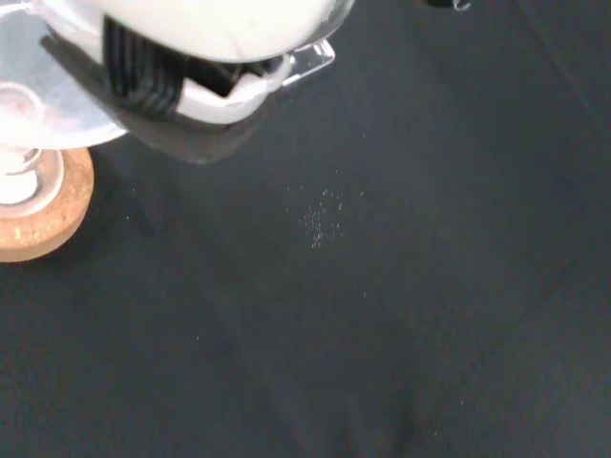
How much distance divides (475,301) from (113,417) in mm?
260

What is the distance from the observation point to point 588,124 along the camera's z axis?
1.782 ft

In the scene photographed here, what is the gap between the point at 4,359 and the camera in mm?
290

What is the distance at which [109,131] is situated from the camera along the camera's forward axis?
7.37 inches

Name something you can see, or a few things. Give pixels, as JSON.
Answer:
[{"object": "cork ring", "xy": [39, 218]}]

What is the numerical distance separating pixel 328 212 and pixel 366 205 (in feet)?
0.102

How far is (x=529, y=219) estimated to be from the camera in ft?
1.564

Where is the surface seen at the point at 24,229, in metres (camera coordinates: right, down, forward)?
(-0.136, 0.000, 0.282)

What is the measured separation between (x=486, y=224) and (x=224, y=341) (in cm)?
23.0

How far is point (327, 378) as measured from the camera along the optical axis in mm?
363

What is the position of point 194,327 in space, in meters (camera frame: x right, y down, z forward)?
(-0.065, 0.056, 0.334)

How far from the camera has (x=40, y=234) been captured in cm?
28.4

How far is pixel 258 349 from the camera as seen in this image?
0.348m

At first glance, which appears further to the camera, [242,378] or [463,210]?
[463,210]

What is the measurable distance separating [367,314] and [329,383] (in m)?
0.053

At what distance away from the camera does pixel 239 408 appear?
0.333m

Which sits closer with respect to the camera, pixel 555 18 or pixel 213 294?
pixel 213 294

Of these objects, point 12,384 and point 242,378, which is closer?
point 12,384
